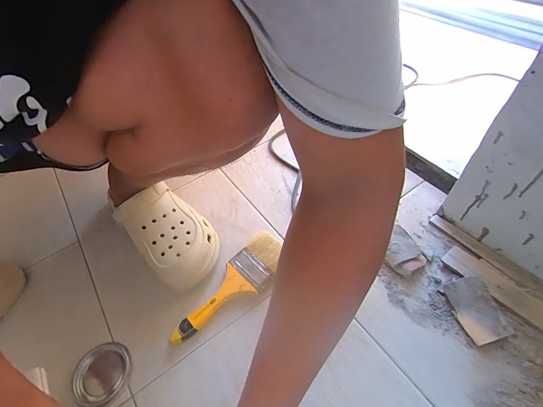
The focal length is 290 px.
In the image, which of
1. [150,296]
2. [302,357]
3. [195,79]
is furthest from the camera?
[150,296]

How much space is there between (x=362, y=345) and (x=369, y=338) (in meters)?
0.014

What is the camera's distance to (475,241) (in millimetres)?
452

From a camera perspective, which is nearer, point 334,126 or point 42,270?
point 334,126

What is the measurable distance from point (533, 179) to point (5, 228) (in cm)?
86.6

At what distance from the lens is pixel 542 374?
34.1cm

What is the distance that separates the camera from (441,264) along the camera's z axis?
0.442m

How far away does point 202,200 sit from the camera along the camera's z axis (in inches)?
22.62

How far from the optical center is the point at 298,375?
0.250m

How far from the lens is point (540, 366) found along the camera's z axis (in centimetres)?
34.5

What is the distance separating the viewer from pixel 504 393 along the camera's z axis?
1.107 feet

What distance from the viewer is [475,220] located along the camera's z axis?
0.444 meters

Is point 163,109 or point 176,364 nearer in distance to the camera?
point 163,109

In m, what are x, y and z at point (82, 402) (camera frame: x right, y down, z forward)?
(-0.243, 0.256, 0.376)

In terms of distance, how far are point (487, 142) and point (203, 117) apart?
1.225 ft

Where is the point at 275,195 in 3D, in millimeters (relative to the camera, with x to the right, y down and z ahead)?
(8, -16, 571)

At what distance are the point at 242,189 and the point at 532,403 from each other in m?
0.508

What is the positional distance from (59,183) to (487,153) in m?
0.778

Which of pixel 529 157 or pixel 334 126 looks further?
pixel 529 157

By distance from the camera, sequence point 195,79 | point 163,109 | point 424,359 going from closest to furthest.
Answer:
point 195,79 → point 163,109 → point 424,359

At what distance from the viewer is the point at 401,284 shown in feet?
1.428

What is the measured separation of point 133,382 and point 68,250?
10.84 inches

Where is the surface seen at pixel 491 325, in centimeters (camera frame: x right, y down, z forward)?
(28.2, 15.7, 37.3)
